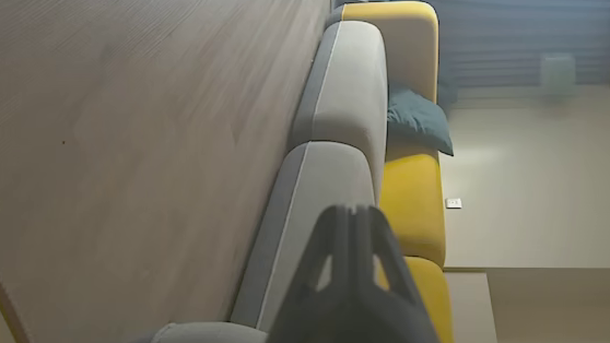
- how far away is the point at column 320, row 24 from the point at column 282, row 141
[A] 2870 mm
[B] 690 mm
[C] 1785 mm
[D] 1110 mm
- [D] 1110 mm
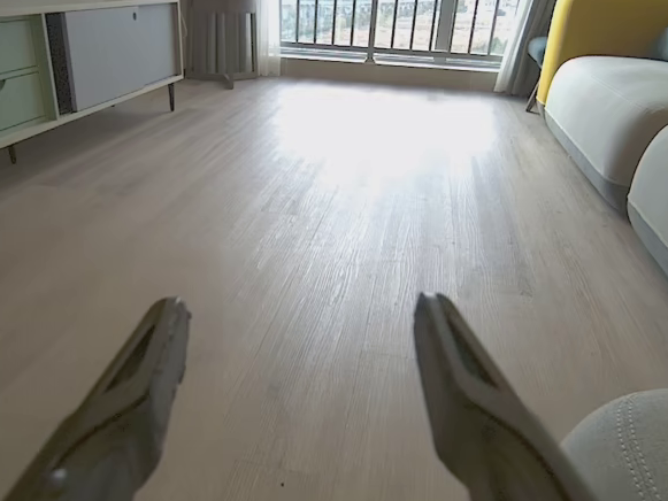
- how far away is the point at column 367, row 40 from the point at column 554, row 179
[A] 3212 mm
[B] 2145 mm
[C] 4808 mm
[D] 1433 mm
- [B] 2145 mm
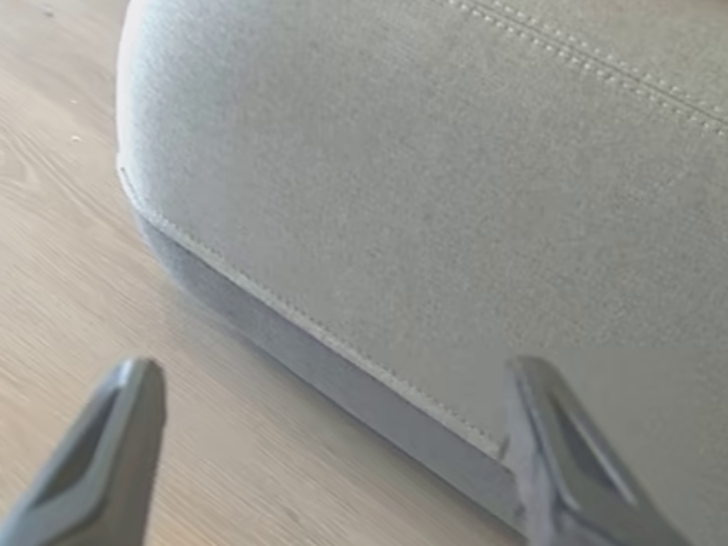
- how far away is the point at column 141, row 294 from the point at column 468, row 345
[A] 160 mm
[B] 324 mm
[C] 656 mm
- [B] 324 mm
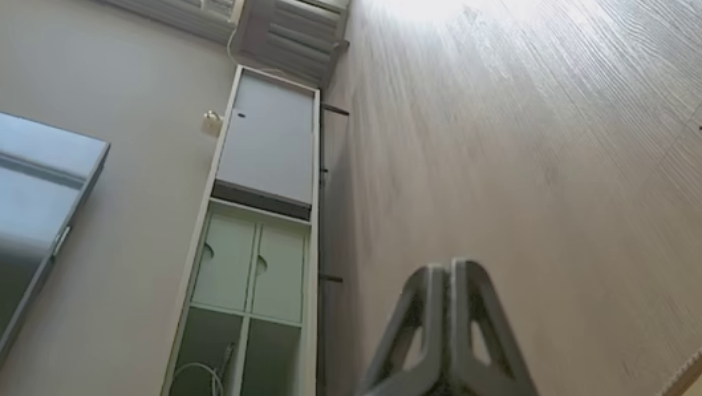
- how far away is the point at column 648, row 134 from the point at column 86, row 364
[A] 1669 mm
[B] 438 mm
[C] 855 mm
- [A] 1669 mm
